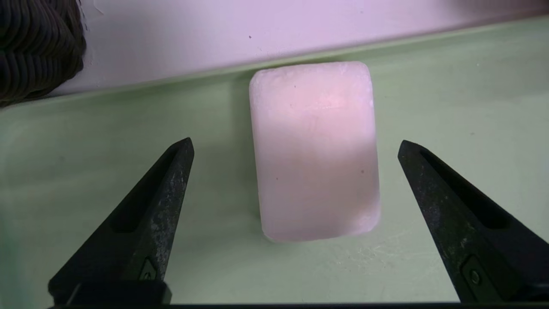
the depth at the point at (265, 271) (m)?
approx. 0.164m

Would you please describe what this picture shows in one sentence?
A pale pink rounded rectangular block lies on a light green surface between two black gripper fingers, with a pale lilac area at the top and a dark ridged object in the upper left corner.

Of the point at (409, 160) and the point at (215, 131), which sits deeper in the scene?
the point at (215, 131)

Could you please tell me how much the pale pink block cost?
I'm sorry, but I can't tell its price from the photo.

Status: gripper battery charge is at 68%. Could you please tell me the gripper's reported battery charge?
The gripper's battery charge is reported as 68%.

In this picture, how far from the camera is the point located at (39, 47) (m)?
approx. 0.110m

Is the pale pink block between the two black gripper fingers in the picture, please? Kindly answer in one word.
Yes

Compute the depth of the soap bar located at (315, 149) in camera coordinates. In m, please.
approx. 0.134m

